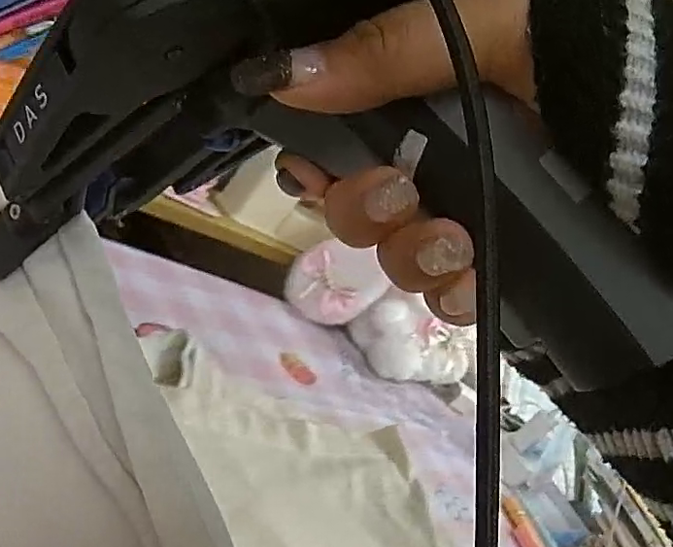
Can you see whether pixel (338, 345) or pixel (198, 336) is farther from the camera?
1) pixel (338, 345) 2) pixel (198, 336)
1) pixel (338, 345)
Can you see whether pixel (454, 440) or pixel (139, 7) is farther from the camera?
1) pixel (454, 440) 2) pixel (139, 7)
1) pixel (454, 440)
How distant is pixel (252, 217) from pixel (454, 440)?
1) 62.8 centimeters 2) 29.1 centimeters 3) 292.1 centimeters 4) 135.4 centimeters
2) 29.1 centimeters
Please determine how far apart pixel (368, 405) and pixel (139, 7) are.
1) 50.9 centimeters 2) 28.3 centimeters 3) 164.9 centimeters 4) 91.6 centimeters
1) 50.9 centimeters
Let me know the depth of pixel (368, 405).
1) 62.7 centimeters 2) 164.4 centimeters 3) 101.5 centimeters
1) 62.7 centimeters
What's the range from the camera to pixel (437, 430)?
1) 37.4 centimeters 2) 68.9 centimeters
2) 68.9 centimeters
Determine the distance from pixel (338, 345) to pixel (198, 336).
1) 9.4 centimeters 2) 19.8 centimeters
2) 19.8 centimeters
